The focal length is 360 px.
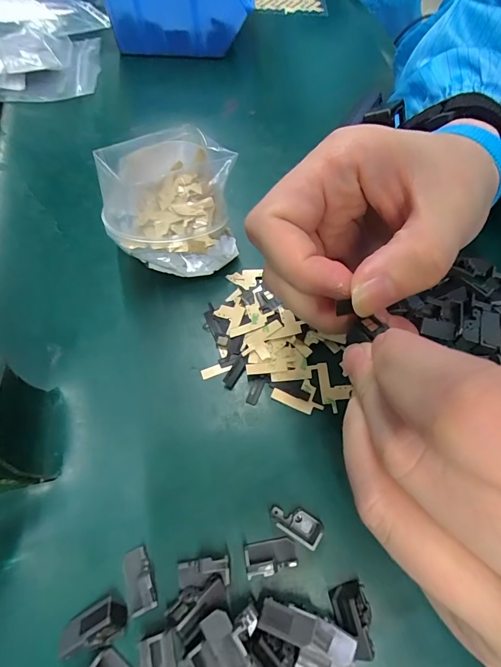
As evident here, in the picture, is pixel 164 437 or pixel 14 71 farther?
pixel 14 71

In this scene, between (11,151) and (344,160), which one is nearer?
(344,160)

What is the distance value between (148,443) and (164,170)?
153 mm

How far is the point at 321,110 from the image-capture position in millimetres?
648

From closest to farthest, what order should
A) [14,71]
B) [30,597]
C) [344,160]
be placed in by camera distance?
1. [344,160]
2. [30,597]
3. [14,71]

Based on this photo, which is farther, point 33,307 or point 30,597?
point 33,307

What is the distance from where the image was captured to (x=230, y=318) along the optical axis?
0.657 feet

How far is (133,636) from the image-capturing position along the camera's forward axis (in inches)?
5.61

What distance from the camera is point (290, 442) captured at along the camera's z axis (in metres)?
0.18

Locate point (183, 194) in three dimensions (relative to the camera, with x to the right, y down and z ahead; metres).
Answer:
(-0.038, -0.081, 0.207)

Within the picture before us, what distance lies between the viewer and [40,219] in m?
0.24

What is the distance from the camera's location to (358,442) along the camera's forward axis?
0.10 metres

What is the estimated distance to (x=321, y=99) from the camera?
620 mm

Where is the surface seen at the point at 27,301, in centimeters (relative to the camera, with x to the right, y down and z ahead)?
(-12.5, -1.9, 21.1)

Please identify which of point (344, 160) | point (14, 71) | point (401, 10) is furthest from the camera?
point (401, 10)

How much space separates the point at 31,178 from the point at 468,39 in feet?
0.98

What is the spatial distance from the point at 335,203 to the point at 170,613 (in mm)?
165

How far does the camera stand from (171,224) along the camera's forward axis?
0.20 meters

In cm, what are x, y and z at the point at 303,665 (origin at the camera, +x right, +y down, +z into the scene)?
(1.9, 11.8, 13.1)

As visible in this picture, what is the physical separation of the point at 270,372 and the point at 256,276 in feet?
0.20

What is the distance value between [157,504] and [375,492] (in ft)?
0.37

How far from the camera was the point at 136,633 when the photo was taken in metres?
0.14

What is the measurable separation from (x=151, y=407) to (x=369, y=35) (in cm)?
73.4
